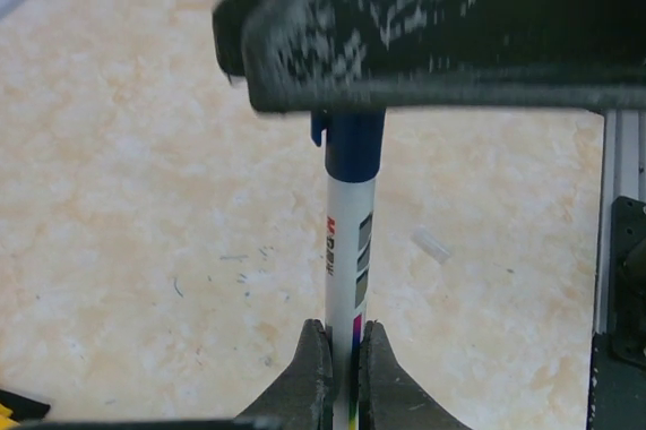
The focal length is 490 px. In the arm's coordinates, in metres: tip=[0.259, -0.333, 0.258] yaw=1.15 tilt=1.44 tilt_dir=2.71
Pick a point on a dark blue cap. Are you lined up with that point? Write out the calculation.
Dark blue cap: at (353, 129)
Going straight down, the gripper lands at: (349, 335)
Gap right in the image ~ -0.007 m
Gap up in the image ~ 0.005 m
Image right, in the arm's axes = (cos(yaw), sin(yaw)) = (cos(1.15), sin(1.15)) = (0.408, 0.913)
Image up, in the arm's axes = (-sin(yaw), cos(yaw)) = (-0.913, 0.408)
Move = gap right * image right + gap up * image up = -0.007 * (0.408, 0.913) + 0.005 * (-0.913, 0.408) = (-0.007, -0.004) m
Target = tip + move = (0.259, -0.333) + (-0.007, -0.004) = (0.252, -0.337) m
Length of the move = sqrt((-0.007)**2 + (-0.004)**2) = 0.008 m
Lined up (within 0.02 m)? 0.008 < 0.02, so yes
